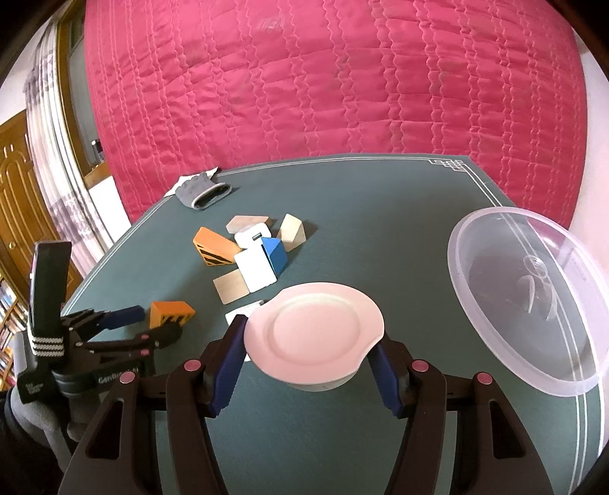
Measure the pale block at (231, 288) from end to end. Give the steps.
Actual size ~ 2.7 cm
Edge pixels: (225, 274), (236, 299)
Apparent size = sqrt((236 - 225)**2 + (299 - 274)**2) = 27 px
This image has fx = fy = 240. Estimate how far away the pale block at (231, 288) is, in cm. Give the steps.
Distance = focal length * actual size / apparent size = 240 * 2.7 / 27 = 24.0 cm
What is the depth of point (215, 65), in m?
0.405
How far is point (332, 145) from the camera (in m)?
0.501
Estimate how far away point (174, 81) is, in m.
0.437
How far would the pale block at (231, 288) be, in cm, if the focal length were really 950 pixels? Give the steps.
Distance = focal length * actual size / apparent size = 950 * 2.7 / 27 = 95.0 cm
